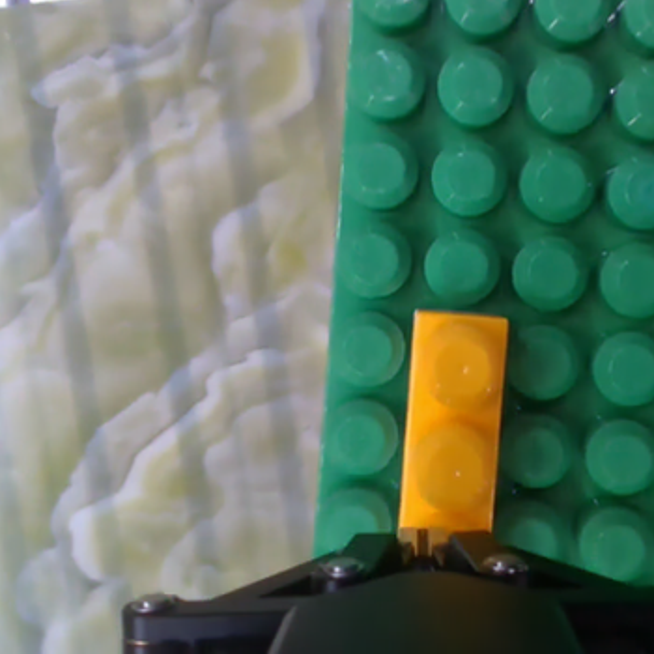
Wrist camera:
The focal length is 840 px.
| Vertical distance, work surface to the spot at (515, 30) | 60 mm |
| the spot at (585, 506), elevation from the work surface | 60 mm |
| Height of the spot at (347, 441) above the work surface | 65 mm |
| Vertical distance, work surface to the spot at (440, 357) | 97 mm |
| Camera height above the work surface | 362 mm |
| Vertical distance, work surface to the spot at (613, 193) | 65 mm |
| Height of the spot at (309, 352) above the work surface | 0 mm |
